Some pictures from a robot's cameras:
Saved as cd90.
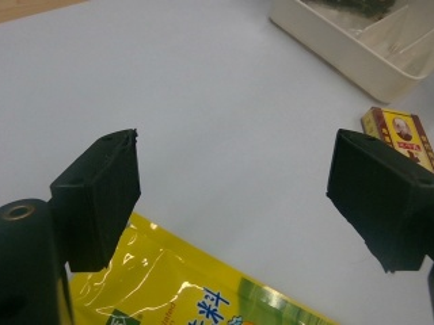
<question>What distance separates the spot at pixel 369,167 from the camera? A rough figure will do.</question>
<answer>approx. 9 centimetres</answer>
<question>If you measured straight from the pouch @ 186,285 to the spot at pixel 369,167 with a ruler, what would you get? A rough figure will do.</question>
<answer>approx. 15 centimetres</answer>
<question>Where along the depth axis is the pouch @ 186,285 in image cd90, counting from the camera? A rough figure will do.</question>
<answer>approx. 20 centimetres</answer>
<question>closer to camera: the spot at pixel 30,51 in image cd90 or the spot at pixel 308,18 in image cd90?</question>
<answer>the spot at pixel 30,51 in image cd90</answer>
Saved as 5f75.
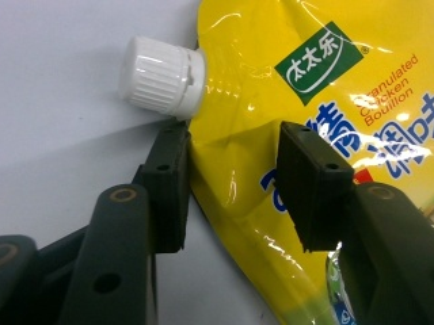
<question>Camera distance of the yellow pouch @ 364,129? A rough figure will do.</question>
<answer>approx. 11 centimetres</answer>
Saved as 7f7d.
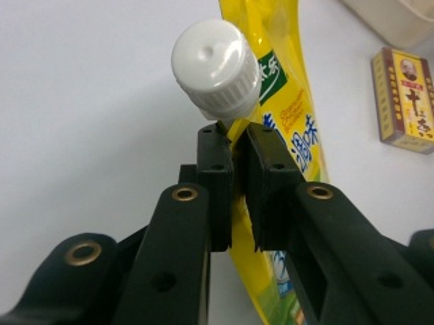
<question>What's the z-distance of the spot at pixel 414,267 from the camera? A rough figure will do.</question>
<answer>approx. 6 centimetres</answer>
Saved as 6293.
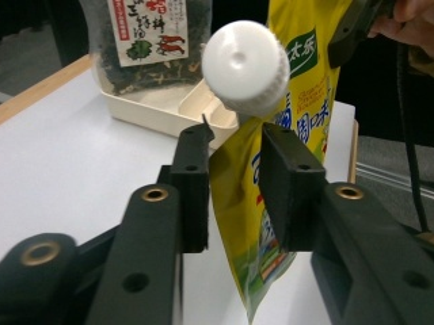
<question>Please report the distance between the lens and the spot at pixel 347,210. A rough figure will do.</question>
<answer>approx. 7 centimetres</answer>
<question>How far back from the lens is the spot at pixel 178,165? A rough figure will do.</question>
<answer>approx. 9 centimetres</answer>
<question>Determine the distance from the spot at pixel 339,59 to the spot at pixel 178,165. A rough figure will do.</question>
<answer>approx. 14 centimetres</answer>
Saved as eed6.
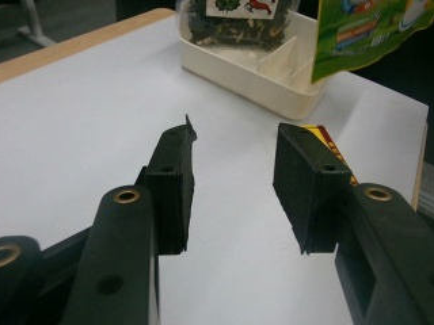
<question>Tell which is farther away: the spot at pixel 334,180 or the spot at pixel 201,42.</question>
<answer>the spot at pixel 201,42</answer>
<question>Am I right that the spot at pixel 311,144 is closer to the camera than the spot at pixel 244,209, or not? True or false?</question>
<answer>true</answer>
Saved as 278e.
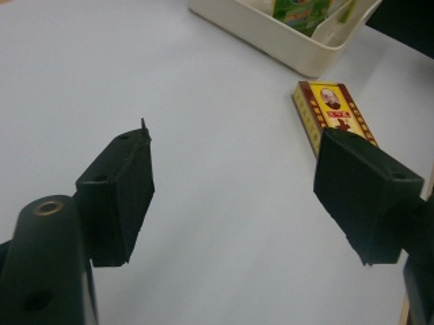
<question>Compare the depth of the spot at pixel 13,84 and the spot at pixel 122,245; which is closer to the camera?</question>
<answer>the spot at pixel 122,245</answer>
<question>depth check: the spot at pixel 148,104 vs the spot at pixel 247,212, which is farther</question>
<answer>the spot at pixel 148,104</answer>
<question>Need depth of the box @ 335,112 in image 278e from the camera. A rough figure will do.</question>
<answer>approx. 31 centimetres</answer>
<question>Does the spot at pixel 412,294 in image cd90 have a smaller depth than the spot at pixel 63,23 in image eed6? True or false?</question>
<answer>true</answer>
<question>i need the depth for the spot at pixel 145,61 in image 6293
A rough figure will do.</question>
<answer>approx. 42 centimetres</answer>
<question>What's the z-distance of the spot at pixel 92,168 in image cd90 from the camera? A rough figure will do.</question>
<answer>approx. 8 centimetres</answer>
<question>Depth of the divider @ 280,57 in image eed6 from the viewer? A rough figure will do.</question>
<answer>approx. 44 centimetres</answer>
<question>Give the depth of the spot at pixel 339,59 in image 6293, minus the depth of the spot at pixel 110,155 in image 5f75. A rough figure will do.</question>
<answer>8 centimetres</answer>
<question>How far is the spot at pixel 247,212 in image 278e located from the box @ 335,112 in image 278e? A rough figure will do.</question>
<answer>approx. 15 centimetres</answer>
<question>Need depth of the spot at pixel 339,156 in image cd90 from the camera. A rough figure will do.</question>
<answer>approx. 10 centimetres</answer>
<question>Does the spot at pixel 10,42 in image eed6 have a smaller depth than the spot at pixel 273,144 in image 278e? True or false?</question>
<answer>false</answer>
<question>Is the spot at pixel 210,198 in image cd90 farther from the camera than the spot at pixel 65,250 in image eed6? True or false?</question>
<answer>true</answer>
